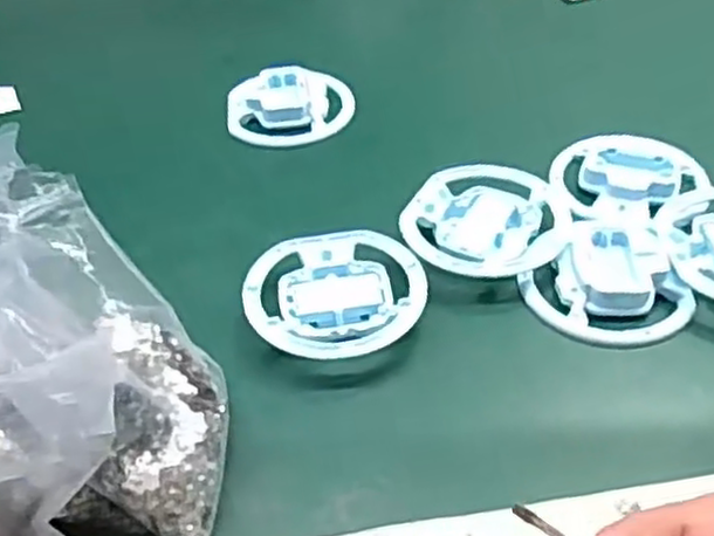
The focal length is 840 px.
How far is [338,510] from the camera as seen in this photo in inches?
16.25

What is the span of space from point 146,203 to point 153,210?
22mm

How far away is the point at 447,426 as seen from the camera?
0.449 m

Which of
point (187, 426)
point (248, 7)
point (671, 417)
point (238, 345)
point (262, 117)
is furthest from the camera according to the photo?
point (248, 7)

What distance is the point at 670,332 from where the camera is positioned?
0.489 m

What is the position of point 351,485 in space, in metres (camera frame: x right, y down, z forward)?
(-0.003, 0.110, 0.424)

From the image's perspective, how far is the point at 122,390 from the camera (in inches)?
15.08

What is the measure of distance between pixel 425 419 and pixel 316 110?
0.305 meters

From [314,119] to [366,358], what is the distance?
0.250 m

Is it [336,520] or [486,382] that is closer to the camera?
[336,520]

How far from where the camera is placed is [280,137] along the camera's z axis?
661mm

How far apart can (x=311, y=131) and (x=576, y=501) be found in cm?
36.6

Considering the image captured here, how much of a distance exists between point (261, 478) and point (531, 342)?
0.173m

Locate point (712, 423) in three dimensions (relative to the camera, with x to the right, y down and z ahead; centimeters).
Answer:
(18.6, 8.1, 44.1)

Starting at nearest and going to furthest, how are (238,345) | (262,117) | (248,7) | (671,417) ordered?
(671,417) → (238,345) → (262,117) → (248,7)

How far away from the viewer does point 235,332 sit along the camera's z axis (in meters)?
0.496

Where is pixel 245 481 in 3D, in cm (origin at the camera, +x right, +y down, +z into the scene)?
(-5.7, 10.9, 42.6)

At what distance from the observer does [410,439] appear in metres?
0.444

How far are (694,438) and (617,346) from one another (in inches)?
2.61

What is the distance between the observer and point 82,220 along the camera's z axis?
39.9 centimetres

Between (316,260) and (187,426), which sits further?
(316,260)

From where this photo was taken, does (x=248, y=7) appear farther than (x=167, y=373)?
Yes

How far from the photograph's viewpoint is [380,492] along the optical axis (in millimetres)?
420
